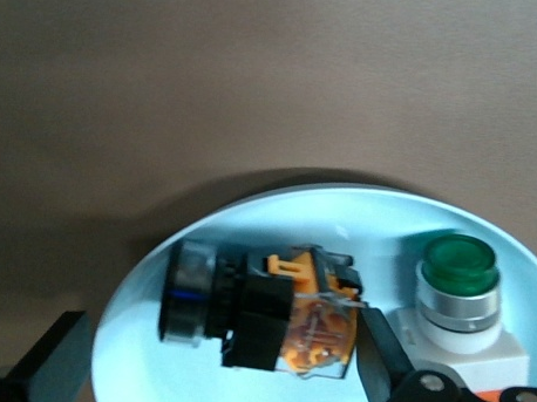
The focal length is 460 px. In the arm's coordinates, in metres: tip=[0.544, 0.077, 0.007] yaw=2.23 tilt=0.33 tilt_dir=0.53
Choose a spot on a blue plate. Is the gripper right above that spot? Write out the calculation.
Blue plate: pixel (530, 272)
Where the gripper would land: (225, 319)
Gap right in the picture ≈ 0.105 m
Gap up in the picture ≈ 0.021 m
Picture right, in the arm's axes = (cos(yaw), sin(yaw)) = (cos(2.23), sin(2.23)) = (-0.612, 0.790)
Picture up, in the arm's axes = (-sin(yaw), cos(yaw)) = (-0.790, -0.612)
Move = gap right × picture right + gap up × picture up = 0.105 × (-0.612, 0.790) + 0.021 × (-0.790, -0.612) = (-0.081, 0.070) m
New position = tip + move = (0.544, 0.077) + (-0.081, 0.070) = (0.463, 0.147) m
Distance to move = √((-0.081)² + 0.070²) = 0.107 m
Lined up (within 0.02 m)? 0.107 ≥ 0.02, so no
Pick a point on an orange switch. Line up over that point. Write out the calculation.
Orange switch: pixel (262, 312)
Where the gripper would land: (225, 319)
Gap right in the picture ≈ 0.014 m
Gap up in the picture ≈ 0.023 m
Picture right, in the arm's axes = (cos(yaw), sin(yaw)) = (cos(2.23), sin(2.23)) = (-0.612, 0.790)
Picture up, in the arm's axes = (-sin(yaw), cos(yaw)) = (-0.790, -0.612)
Move = gap right × picture right + gap up × picture up = 0.014 × (-0.612, 0.790) + 0.023 × (-0.790, -0.612) = (-0.027, -0.003) m
New position = tip + move = (0.544, 0.077) + (-0.027, -0.003) = (0.517, 0.074) m
Distance to move = √((-0.027)² + (-0.003)²) = 0.027 m
Already lined up (within 0.02 m)? 0.027 ≥ 0.02, so no
